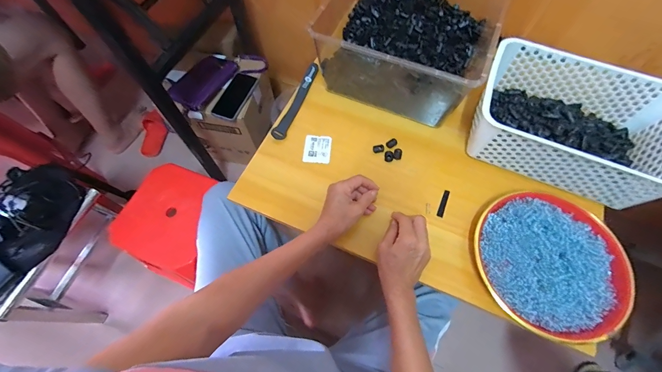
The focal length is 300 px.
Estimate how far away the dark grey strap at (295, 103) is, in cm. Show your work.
Endpoints: (318, 65), (274, 139)
Actual span ≈ 17.2 cm
Span in the image = √((318 − 274)² + (139 − 65)²) = 86 px
Distance from the camera = focal length × actual span / span in the image = 300 × 17.2 / 86 = 60.0 cm
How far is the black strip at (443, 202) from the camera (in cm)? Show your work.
Endpoints: (447, 190), (439, 217)
Actual span ≈ 4.8 cm
Span in the image = √((447 − 439)² + (217 − 190)²) = 28 px
Distance from the camera = focal length × actual span / span in the image = 300 × 4.8 / 28 = 51.4 cm
